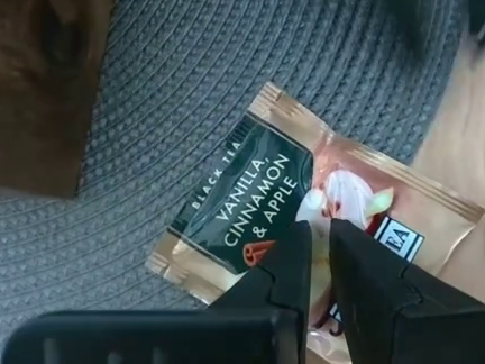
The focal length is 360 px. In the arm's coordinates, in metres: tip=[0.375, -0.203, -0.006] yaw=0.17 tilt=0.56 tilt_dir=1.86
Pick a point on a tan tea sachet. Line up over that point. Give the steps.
Tan tea sachet: at (295, 173)
Spot straight below the gripper: (316, 229)
Offset right in the picture ~ -0.006 m
Offset up in the picture ~ 0.018 m
Picture right, in the arm's axes = (cos(yaw), sin(yaw)) = (cos(0.17), sin(0.17)) = (0.986, 0.169)
Picture up, in the arm's axes = (-sin(yaw), cos(yaw)) = (-0.169, 0.986)
Move = offset right * picture right + offset up * picture up = -0.006 * (0.986, 0.169) + 0.018 * (-0.169, 0.986) = (-0.009, 0.017) m
New position = tip + move = (0.375, -0.203) + (-0.009, 0.017) = (0.366, -0.186) m
Distance to move = sqrt((-0.009)**2 + 0.017**2) = 0.019 m
Already lined up (within 0.02 m)? 0.019 < 0.02, so yes
